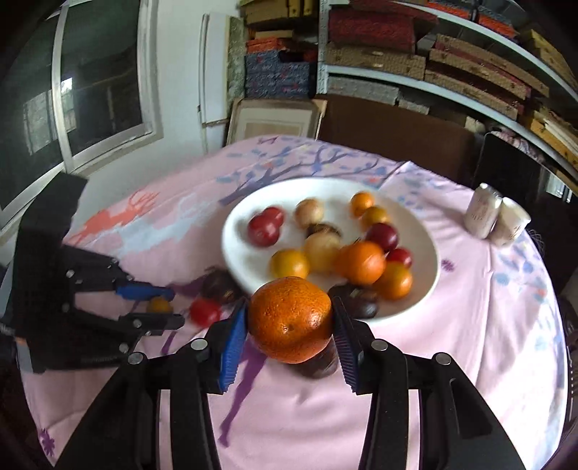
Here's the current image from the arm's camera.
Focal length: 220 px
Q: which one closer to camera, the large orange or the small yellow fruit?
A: the large orange
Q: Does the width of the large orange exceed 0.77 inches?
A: yes
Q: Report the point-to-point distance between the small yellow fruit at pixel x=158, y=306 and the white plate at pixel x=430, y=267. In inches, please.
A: about 11.0 inches
